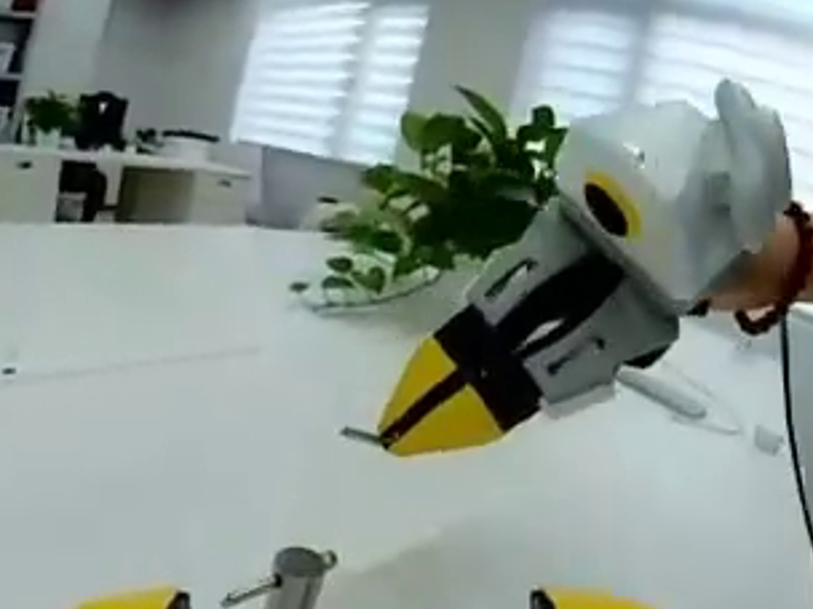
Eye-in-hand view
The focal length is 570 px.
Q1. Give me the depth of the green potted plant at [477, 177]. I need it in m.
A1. About 0.774 m.

